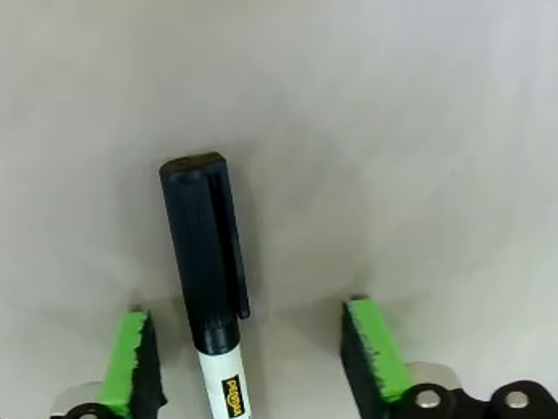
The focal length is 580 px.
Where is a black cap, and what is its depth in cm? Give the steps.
Position in the image: (196, 182)
Edges: (177, 260), (239, 249)
Apparent span = sqrt((239 - 177)^2 + (260 - 249)^2) = 63 px
Real span ≈ 1.5 cm
Depth = focal length * real span / apparent span = 580 * 1.5 / 63 = 13.8 cm
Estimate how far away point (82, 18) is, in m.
0.132
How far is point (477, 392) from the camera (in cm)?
16.4
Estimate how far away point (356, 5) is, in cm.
12.9
